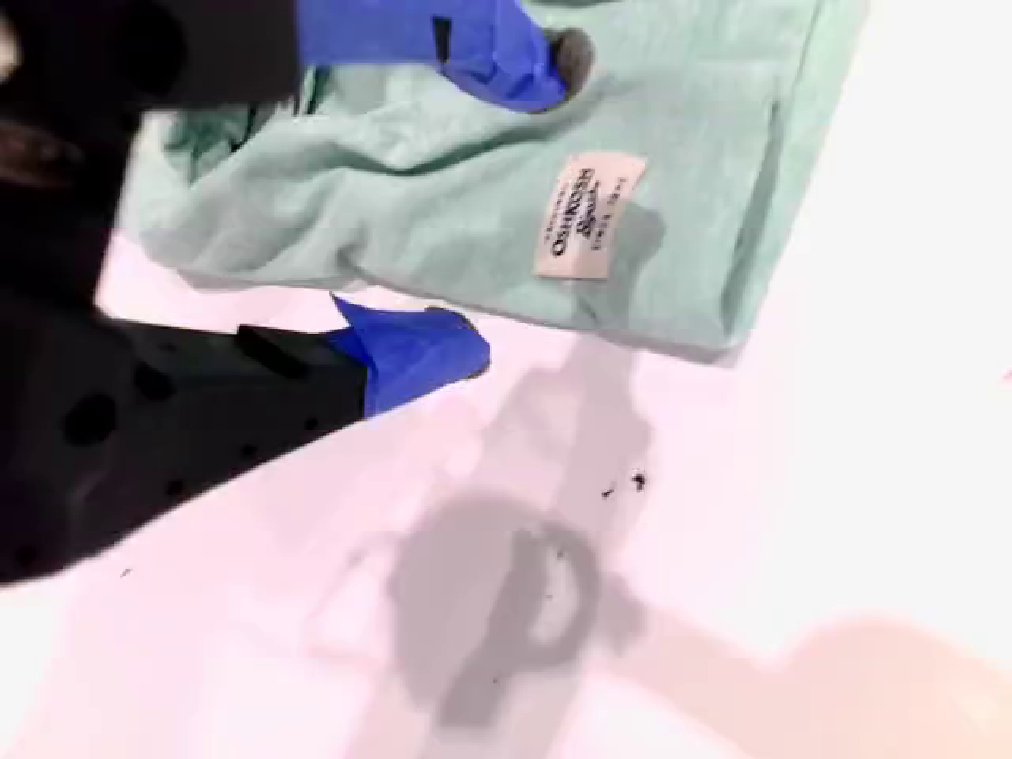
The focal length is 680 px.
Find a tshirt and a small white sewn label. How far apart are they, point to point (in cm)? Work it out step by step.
Tshirt: pixel (664, 143), depth ~ 13.3 cm
Small white sewn label: pixel (585, 215), depth ~ 13.9 cm
Difference across the image ~ 2.0 cm
Depth difference = 13.9 - 13.3 = 0.6 cm
Total distance = sqrt(difference across the image**2 + depth difference**2) = sqrt(2.0**2 + 0.6**2) = 2.1 cm
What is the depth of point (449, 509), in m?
0.154
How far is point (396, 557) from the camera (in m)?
0.160
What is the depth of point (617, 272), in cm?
13.5
